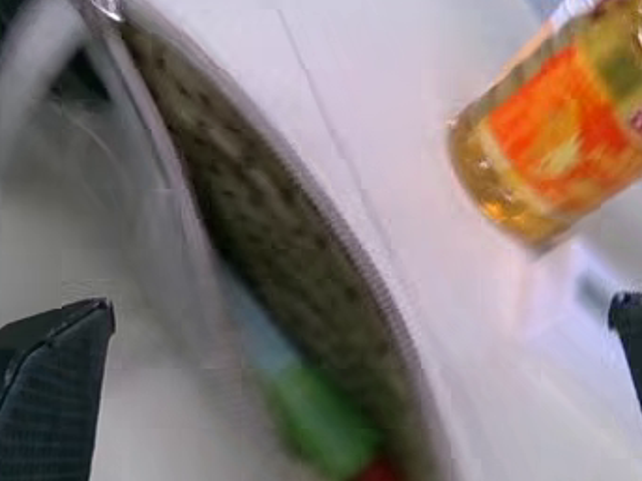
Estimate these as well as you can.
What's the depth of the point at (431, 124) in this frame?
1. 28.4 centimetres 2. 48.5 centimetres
2
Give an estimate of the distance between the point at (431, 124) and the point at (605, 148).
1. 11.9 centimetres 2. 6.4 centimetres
1
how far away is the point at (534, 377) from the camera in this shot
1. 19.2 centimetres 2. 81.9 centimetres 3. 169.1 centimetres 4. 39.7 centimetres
4
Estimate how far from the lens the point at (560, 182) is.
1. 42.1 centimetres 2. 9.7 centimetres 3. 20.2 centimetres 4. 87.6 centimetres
1
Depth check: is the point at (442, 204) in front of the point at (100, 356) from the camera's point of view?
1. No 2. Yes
1
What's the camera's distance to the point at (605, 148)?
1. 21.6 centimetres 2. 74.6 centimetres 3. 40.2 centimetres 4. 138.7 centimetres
3
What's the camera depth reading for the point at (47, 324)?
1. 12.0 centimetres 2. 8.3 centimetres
2
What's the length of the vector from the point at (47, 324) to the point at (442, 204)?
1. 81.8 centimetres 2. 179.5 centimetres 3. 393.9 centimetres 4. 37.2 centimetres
4
